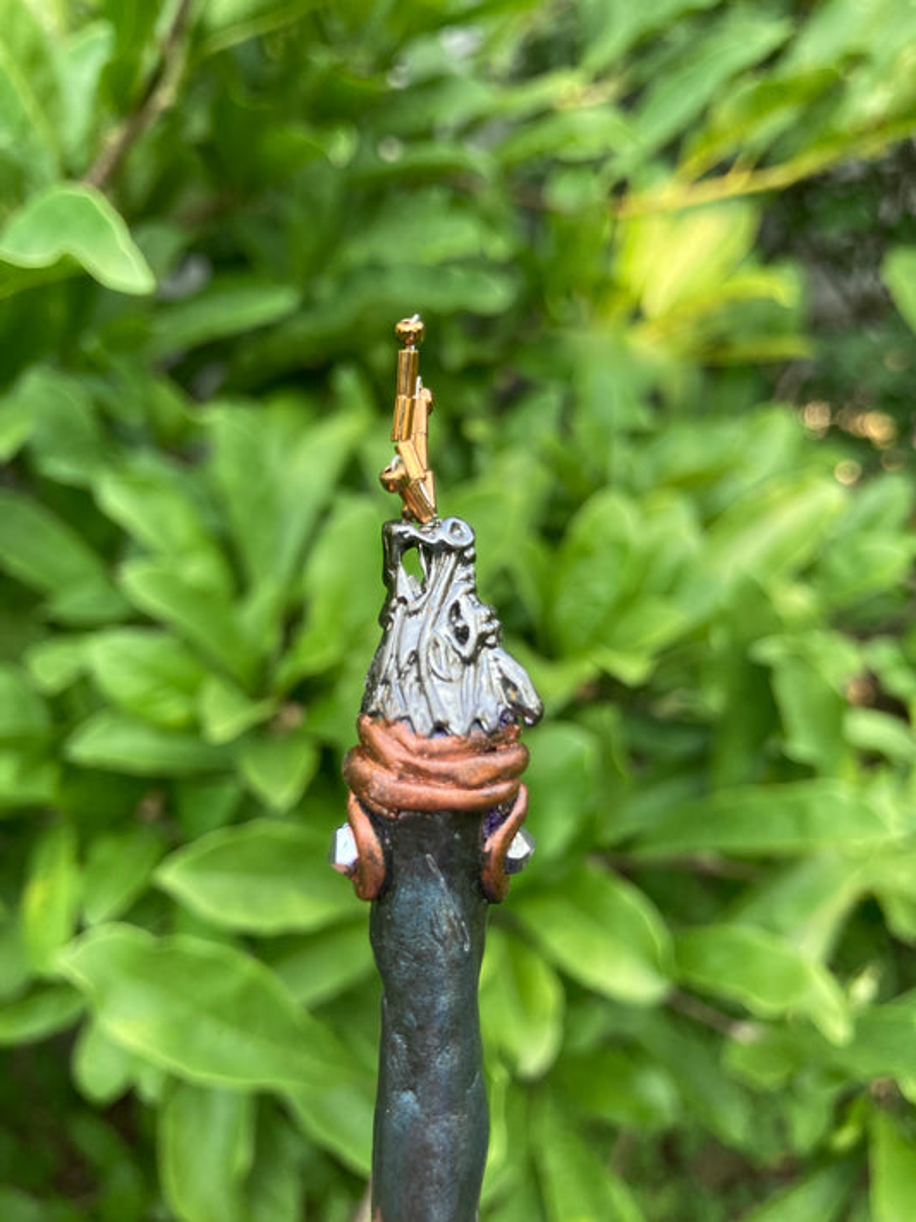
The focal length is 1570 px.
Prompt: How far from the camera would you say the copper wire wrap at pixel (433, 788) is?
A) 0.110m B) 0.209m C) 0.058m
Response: B)

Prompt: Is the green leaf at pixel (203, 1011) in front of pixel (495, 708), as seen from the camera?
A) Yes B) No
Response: B)

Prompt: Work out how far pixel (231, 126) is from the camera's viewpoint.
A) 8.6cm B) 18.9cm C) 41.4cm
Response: C)

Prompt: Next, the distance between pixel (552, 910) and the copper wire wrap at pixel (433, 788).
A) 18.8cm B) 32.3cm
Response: A)

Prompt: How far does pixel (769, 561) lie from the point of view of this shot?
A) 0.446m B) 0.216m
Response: A)

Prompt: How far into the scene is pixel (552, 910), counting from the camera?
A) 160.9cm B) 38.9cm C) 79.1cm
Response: B)

